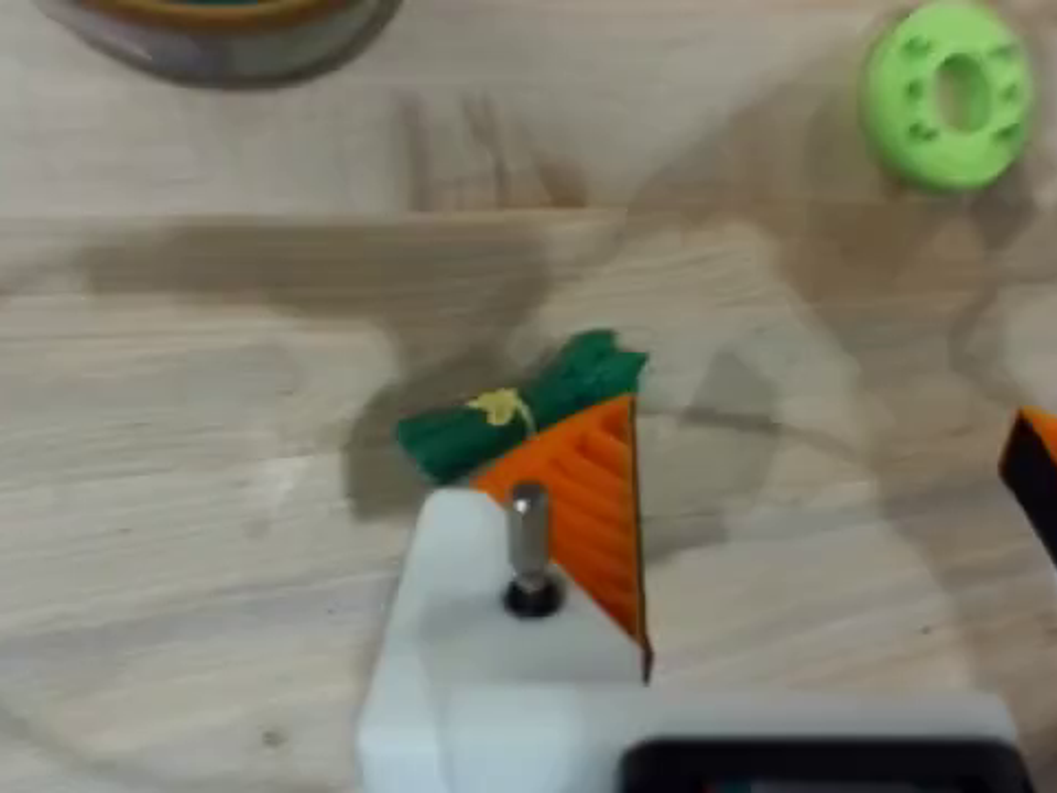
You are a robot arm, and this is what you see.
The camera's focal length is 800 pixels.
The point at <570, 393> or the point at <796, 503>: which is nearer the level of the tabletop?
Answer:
It's the point at <796, 503>.
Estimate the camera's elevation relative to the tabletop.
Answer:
It's 32.8cm up.
